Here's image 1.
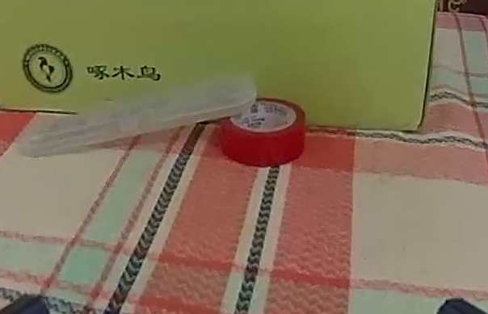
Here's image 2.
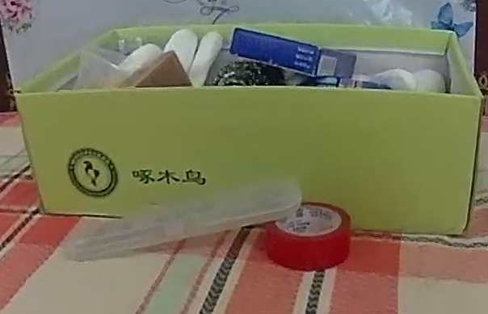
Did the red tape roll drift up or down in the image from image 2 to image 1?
Up
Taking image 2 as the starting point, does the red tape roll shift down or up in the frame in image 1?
Up
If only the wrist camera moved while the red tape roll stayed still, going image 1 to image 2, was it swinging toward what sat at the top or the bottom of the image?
The top
